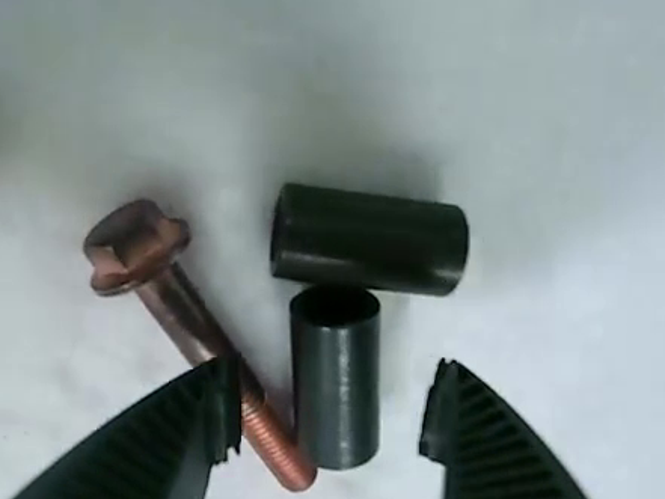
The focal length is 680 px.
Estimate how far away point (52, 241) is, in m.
0.132
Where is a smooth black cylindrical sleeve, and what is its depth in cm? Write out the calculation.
Location: (334, 317)
Edge pixels: (294, 378), (377, 378)
Span in the image = 377 − 294 = 83 px
Physical span ≈ 1.7 cm
Distance = focal length × physical span / span in the image = 680 × 1.7 / 83 = 13.9 cm
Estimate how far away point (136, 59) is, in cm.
12.0
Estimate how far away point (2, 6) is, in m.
0.114
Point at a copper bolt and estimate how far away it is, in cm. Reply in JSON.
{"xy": [133, 249], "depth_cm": 12.1}
